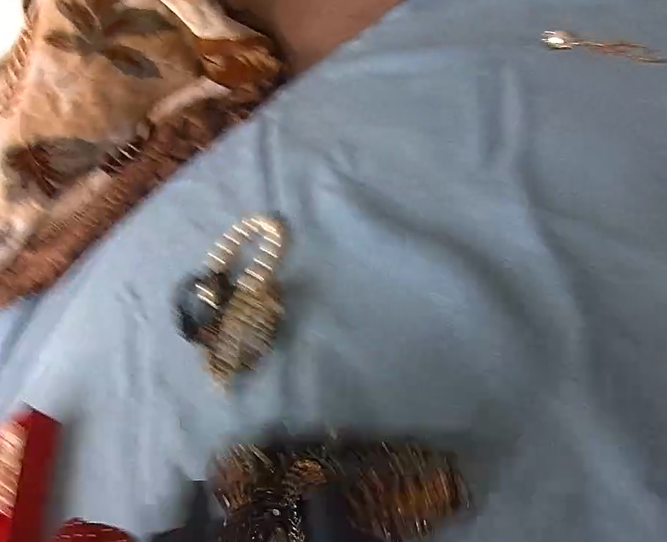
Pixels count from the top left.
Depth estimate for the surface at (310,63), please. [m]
That's 0.483 metres.
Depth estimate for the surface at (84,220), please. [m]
That's 0.530 metres.
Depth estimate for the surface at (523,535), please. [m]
That's 0.121 metres.
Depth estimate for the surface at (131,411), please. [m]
That's 0.288 metres.
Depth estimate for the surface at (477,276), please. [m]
That's 0.196 metres.
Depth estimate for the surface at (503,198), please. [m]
That's 0.212 metres.
